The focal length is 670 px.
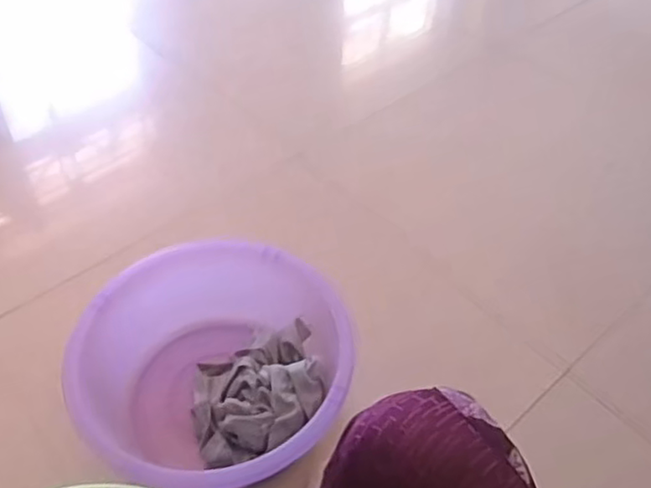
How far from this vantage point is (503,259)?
106.2 centimetres

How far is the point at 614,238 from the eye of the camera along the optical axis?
3.278 ft

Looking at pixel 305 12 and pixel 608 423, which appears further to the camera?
pixel 305 12

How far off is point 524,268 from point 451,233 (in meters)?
0.138

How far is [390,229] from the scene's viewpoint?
1147 mm

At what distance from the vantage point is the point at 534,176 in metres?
1.197

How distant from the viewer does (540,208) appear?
3.620ft

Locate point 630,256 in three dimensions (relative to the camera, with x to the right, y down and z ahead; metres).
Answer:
(0.450, 0.018, 0.979)

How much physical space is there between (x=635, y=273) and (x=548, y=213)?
17.3 cm

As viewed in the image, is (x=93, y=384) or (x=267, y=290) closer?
(x=93, y=384)

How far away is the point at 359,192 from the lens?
1204mm

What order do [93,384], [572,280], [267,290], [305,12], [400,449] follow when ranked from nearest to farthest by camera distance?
[400,449] < [93,384] < [267,290] < [572,280] < [305,12]

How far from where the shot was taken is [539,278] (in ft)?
3.398

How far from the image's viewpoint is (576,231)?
1049mm

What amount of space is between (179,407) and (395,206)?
1.714 ft

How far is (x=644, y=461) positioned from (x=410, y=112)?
2.852ft

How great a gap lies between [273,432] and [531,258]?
1.689ft

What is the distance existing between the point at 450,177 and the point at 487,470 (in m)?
0.945

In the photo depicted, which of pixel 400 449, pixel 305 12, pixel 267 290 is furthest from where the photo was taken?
pixel 305 12

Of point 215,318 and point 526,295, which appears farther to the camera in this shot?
point 526,295

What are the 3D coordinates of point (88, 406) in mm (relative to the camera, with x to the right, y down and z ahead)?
(-265, 181, 748)

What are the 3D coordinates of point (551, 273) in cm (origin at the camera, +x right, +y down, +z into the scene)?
(35.0, 4.5, 102.9)

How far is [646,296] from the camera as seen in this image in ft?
3.166
